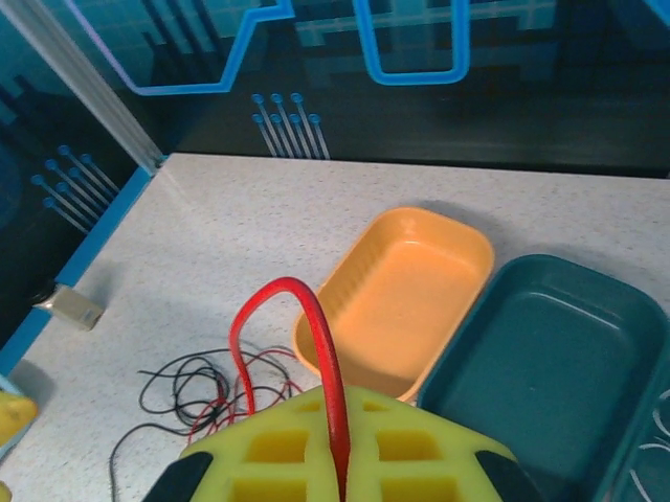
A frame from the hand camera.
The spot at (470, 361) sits 461 mm from the camera.
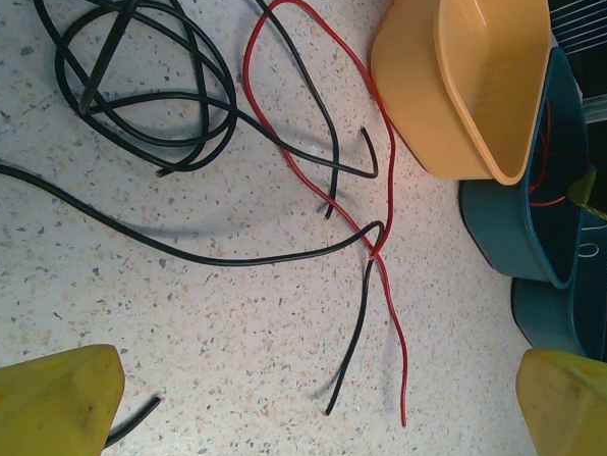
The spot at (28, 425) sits 67 mm from the camera.
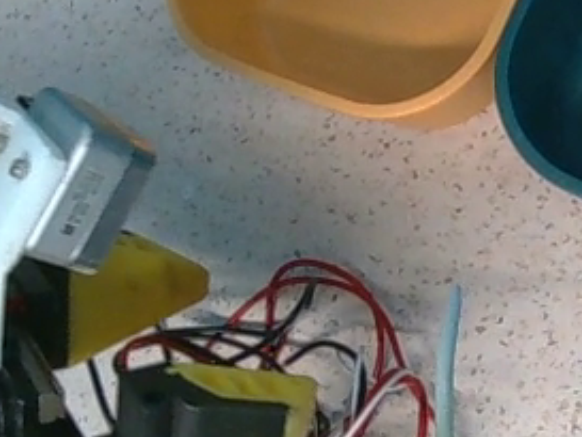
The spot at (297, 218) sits 409 mm from the camera.
